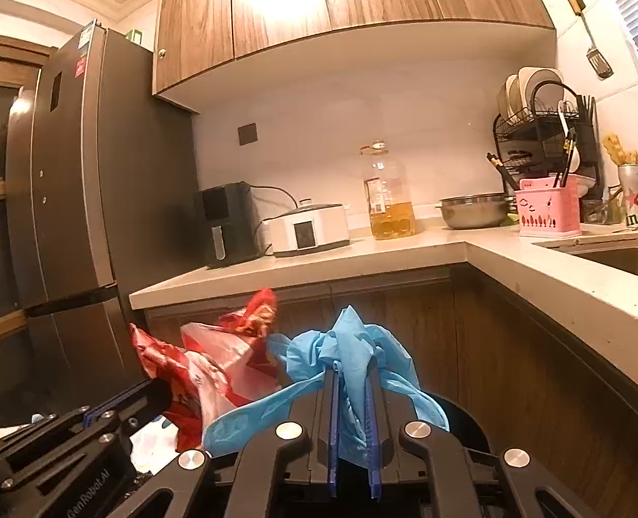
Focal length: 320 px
How far does pixel column 407, row 238 sit from the round black bin @ column 461, row 419 (millimeters)?

813 millimeters

How far off is the blue glove @ column 348, row 347 from whoever took this picture (millimeters)?

115 millimeters

Has pixel column 407, row 238 got more than 700 millimeters of space between it and the camera?

Yes

How far back from the lens is the bag @ column 208, row 367 (millimeters)?

136 millimeters

Distance of pixel column 470, row 66 from the lens (millimeters)?

1083 millimeters

how far the bag @ column 208, row 367 from pixel column 435, row 82
In millimeters, please.

1378 millimeters

Is the round black bin @ column 461, row 419 nearer to the camera than pixel column 416, row 448, or the other way round?

Pixel column 416, row 448

Pixel column 198, row 152: less than 670 millimeters from camera?

No

